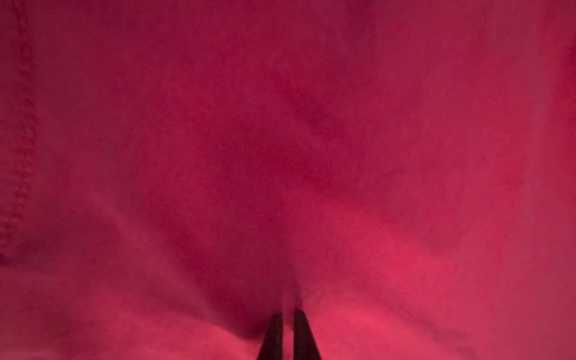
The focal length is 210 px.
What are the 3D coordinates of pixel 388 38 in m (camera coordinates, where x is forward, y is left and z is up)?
(0.068, -0.031, 0.040)

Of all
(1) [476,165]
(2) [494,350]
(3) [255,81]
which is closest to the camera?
(3) [255,81]

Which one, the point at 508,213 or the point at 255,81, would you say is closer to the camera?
the point at 255,81

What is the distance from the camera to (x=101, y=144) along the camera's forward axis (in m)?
0.062

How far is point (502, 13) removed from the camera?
7.2 centimetres

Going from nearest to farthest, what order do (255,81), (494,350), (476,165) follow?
(255,81) < (476,165) < (494,350)

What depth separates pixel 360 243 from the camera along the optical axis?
85 mm

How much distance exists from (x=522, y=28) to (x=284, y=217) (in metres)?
0.098

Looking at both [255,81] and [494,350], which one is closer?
[255,81]

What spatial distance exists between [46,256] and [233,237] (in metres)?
0.058

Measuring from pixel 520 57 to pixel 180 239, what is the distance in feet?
0.427

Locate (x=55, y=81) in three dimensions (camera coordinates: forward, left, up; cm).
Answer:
(5.7, 6.0, 2.4)

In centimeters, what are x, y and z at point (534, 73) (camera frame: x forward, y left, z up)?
(7.9, -8.8, 3.5)

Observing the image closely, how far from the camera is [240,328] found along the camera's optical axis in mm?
86

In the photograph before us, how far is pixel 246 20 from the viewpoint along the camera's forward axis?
6.0 centimetres

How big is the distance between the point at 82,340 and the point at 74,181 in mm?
58

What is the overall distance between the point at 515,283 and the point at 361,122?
12.4 centimetres

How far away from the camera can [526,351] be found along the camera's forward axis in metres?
0.130

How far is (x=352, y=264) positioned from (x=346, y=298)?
1.6 centimetres

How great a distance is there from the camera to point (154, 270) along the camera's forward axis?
7.3 centimetres

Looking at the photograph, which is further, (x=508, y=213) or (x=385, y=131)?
(x=508, y=213)

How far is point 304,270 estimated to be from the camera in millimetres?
84

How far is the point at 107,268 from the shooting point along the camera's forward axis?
0.071 meters
